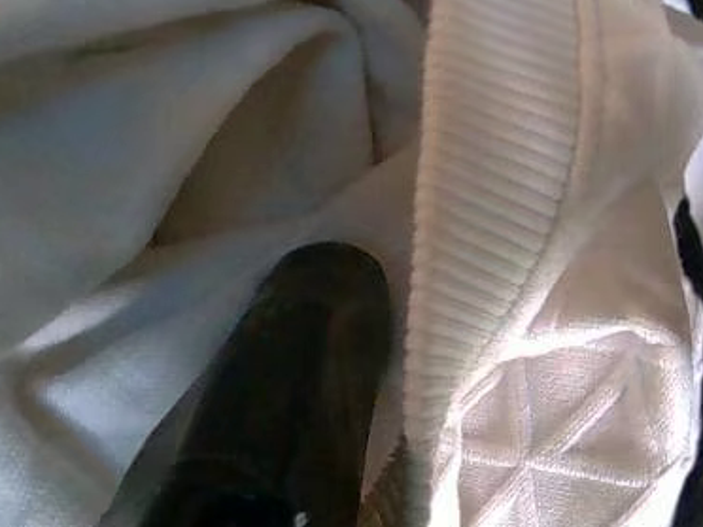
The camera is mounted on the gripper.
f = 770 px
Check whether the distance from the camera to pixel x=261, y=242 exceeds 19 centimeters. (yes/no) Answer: No
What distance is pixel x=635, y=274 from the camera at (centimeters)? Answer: About 9.6 centimeters.
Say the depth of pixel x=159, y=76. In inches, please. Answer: It's about 3.6 inches away.
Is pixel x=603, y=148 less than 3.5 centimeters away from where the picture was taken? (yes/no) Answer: No
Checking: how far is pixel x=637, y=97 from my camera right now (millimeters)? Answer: Pixel x=637, y=97 sits about 87 millimeters away.
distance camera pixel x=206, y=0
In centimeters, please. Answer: Close to 9.3 centimeters.
